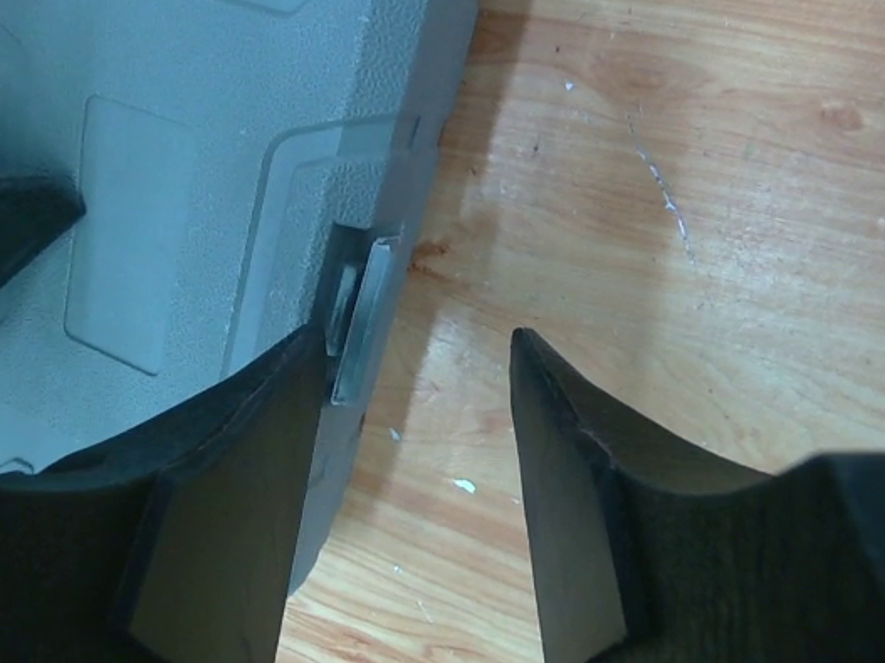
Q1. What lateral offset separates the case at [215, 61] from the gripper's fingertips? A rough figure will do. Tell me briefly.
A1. Close to 4 cm left.

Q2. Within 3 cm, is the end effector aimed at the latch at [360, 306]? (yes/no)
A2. yes

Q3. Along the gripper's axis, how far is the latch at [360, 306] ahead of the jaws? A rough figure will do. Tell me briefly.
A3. About 1 cm, forward only.

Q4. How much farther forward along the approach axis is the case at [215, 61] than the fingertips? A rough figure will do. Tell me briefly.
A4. Around 4 cm to go.

